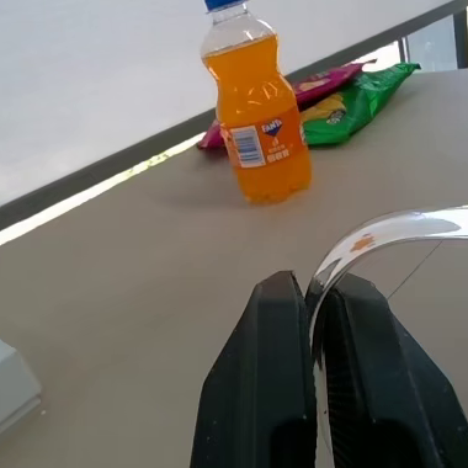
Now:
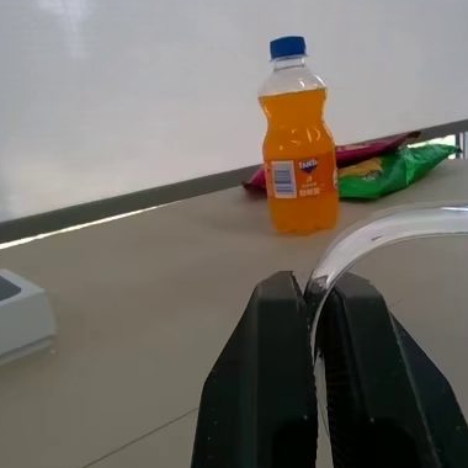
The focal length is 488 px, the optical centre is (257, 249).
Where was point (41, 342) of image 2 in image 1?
[26, 405]
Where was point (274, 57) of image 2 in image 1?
[210, 8]
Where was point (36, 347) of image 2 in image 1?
[22, 412]
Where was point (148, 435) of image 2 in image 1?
out of view
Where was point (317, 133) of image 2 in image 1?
[274, 89]
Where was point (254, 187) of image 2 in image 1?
[211, 149]
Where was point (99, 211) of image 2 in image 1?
[43, 199]
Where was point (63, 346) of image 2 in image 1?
[52, 400]
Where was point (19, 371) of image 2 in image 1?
[10, 445]
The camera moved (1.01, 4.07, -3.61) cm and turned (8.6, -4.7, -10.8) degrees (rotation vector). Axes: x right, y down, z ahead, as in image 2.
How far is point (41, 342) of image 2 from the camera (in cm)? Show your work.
In image 1: (26, 405)
Lens distortion: small
Corrected for the turn = (26, 405) rotated by (-8.6, 4.7, 10.8) degrees = (30, 438)
Shift in y = 438 - 342 = 96 px
Pixels from centre = 438 - 249 = 189 px
Depth = (focal length * move down - pixels from centre * move ahead) / shift = (488 * 4.07 - 189 * (-3.61)) / 96 = (1986.16 - (-682.29)) / 96 = 2668.45 / 96 = 27.8 cm
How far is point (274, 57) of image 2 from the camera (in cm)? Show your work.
In image 1: (210, 8)
Lens distortion: small
Corrected for the turn = (210, 8) rotated by (-8.6, 4.7, 10.8) degrees = (288, 93)
Shift in y = 93 - 57 = 36 px
Pixels from centre = 93 - 249 = -156 px
Depth = (focal length * move down - pixels from centre * move ahead) / shift = (488 * 4.07 - (-156) * (-3.61)) / 36 = (1986.16 - 563.16) / 36 = 1423 / 36 = 39.5 cm
